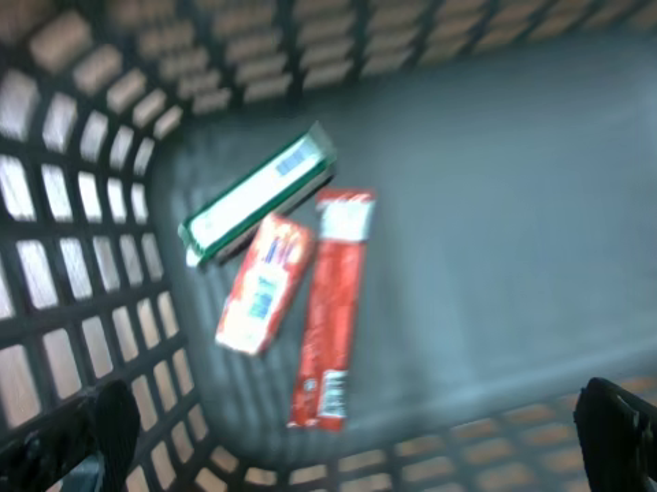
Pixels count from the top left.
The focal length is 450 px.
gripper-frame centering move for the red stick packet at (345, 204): left 9 mm, down 26 mm
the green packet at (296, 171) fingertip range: 180 mm
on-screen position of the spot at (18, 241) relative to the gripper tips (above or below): above
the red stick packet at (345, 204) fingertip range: 193 mm
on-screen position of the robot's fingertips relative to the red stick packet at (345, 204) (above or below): below
